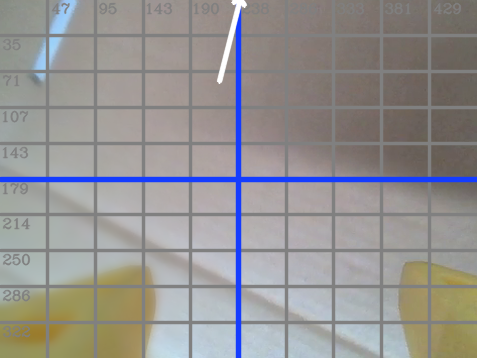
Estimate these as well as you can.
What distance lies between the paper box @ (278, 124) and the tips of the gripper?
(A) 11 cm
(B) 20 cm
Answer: A
